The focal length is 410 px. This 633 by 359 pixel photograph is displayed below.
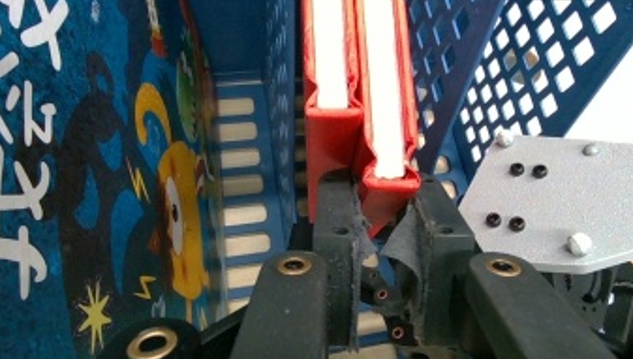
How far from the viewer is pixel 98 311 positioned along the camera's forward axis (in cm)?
11.3

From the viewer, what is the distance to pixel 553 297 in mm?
62

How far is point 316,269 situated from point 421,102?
0.623ft

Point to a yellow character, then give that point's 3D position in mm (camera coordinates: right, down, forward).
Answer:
(181, 222), at (-64, 21, 199)

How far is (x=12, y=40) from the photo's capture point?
0.299 ft

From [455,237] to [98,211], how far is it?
9.9 centimetres

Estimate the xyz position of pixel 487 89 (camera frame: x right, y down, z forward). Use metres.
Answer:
(0.141, -0.074, 0.329)

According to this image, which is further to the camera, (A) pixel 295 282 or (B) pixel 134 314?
(B) pixel 134 314

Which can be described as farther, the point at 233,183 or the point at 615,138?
the point at 615,138

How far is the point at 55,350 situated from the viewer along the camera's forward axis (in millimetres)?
93

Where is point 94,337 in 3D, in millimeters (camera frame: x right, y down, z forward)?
(-58, 42, 110)

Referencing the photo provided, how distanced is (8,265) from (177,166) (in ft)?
0.410

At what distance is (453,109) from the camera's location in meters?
0.203

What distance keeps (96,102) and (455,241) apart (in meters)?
0.110

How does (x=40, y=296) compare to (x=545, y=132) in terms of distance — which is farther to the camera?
(x=545, y=132)

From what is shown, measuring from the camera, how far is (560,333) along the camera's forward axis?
0.055 meters

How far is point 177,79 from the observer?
22.3 cm

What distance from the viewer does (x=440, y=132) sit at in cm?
21.9
